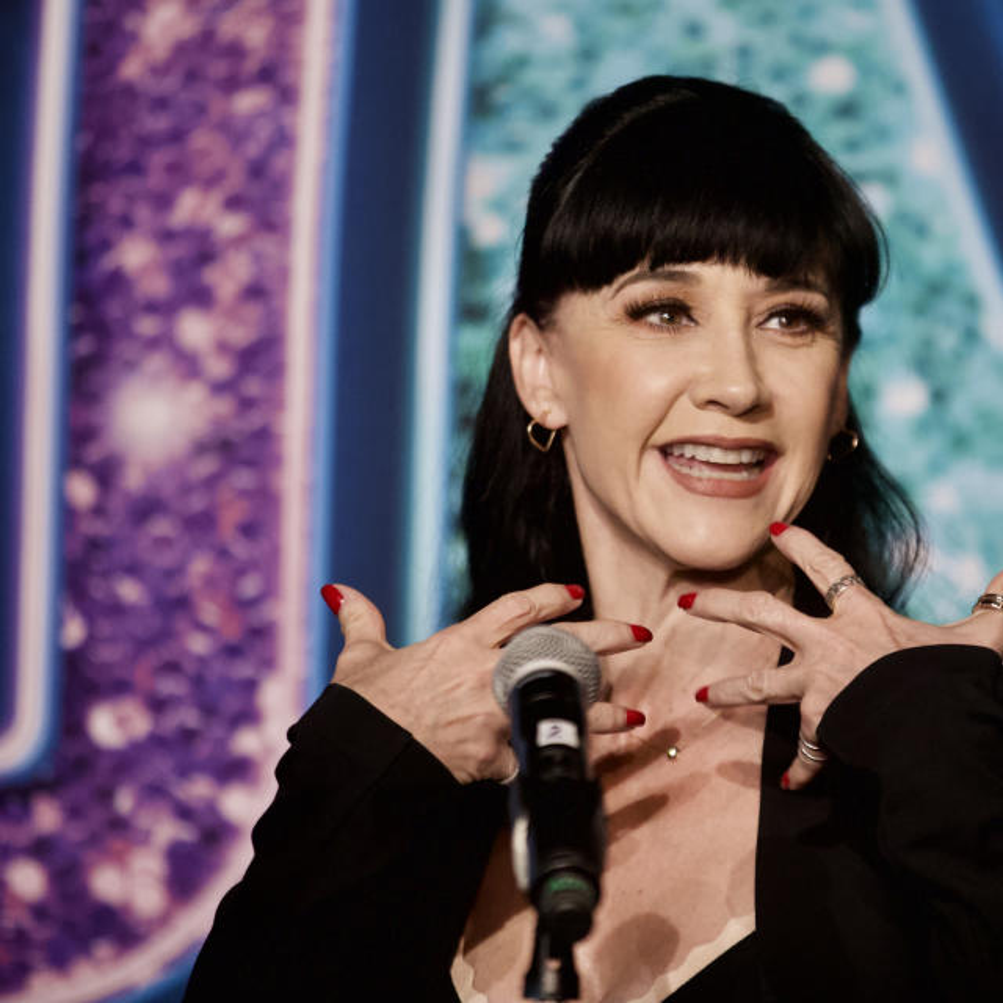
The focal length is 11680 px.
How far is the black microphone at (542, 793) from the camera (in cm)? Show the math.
Opposite edges: (547, 626), (551, 1002)
True span across the view ≈ 16.2 cm
Apparent span = √((551 − 547)² + (1002 − 626)²) = 376 px
Depth = focal length × true span ÷ apparent span = 11680 × 16.2 ÷ 376 = 503.2 cm
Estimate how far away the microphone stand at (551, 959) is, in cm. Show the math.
Opposite edges: (543, 925), (543, 1002)
True span across the view ≈ 3.3 cm
Apparent span = 1002 − 925 = 77 px
Depth = focal length × true span ÷ apparent span = 11680 × 3.3 ÷ 77 = 500.6 cm
